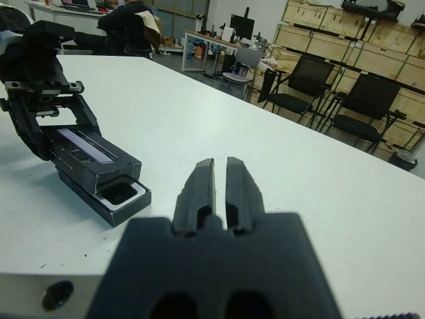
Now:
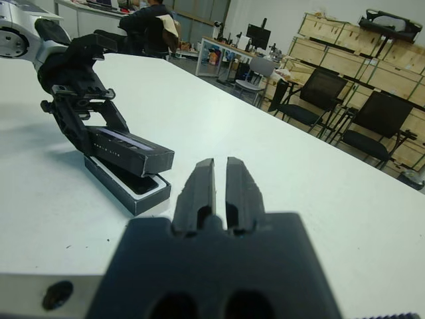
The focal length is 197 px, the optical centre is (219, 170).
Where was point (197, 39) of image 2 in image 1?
[180, 34]
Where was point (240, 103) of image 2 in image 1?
[228, 97]
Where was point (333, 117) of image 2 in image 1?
[322, 103]
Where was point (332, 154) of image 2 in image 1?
[322, 143]
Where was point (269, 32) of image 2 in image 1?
[252, 21]
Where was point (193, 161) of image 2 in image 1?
[177, 162]
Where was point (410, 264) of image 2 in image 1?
[406, 249]
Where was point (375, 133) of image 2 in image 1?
[365, 116]
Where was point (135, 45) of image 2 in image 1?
[116, 45]
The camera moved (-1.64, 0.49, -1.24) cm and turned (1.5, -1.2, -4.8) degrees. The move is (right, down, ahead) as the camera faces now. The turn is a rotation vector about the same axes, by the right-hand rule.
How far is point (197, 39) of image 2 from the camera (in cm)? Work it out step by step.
Match in image 1: (180, 34)
Lens distortion: small
With the camera's turn undone = (180, 34) rotated by (-1.5, 1.2, 4.8) degrees = (196, 39)
Parallax in x = 196 − 197 = -1 px, too small to triangulate
Estimated depth ≈ 445.9 cm
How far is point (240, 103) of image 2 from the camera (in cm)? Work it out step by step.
Match in image 1: (228, 97)
Lens distortion: small
With the camera's turn undone = (228, 97) rotated by (-1.5, 1.2, 4.8) degrees = (238, 104)
Parallax in x = 238 − 240 = -2 px, too small to triangulate
Estimated depth ≈ 67.1 cm
